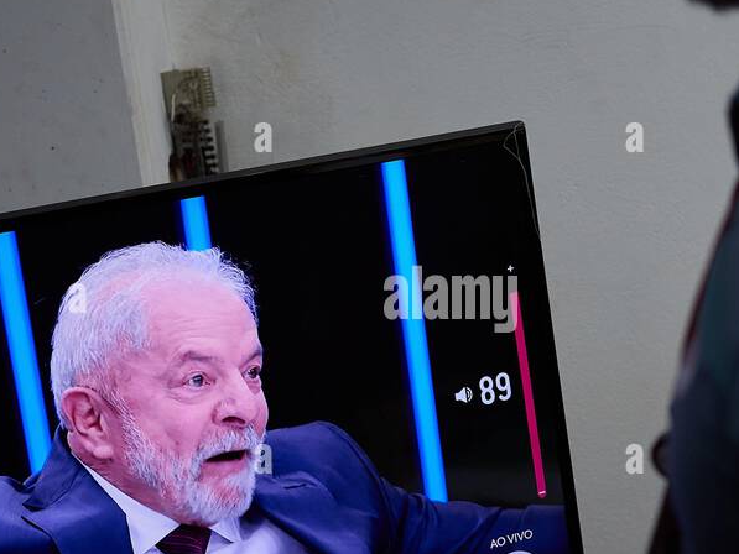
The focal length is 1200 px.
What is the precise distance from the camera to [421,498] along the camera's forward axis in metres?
1.25

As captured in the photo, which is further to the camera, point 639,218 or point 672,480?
point 639,218

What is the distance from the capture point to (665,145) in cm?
170

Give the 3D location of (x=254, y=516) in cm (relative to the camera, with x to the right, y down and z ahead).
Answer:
(-11, 24, 120)

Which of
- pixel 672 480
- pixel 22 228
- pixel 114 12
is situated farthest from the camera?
pixel 114 12

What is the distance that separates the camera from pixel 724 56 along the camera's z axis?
168 centimetres

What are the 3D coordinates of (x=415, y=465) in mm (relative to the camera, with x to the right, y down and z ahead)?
(48, 197, 1241)

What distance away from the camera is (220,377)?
118cm

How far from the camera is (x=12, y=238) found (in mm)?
1149

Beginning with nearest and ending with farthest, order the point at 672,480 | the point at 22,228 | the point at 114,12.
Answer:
the point at 672,480 < the point at 22,228 < the point at 114,12

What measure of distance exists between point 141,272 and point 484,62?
718 mm

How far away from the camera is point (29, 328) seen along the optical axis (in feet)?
3.78

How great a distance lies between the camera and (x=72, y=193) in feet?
5.47

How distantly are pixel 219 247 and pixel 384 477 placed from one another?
11.4 inches

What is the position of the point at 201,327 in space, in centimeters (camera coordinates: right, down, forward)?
(-16, 5, 118)

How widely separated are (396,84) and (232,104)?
238 mm

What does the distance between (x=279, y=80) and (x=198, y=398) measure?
69cm

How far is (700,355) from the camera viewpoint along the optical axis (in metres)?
0.46

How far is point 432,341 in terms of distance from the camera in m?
1.23

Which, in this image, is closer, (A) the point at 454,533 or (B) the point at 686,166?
(A) the point at 454,533

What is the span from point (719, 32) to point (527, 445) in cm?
73

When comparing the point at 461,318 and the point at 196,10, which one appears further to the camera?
the point at 196,10

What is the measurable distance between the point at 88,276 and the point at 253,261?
0.51 ft
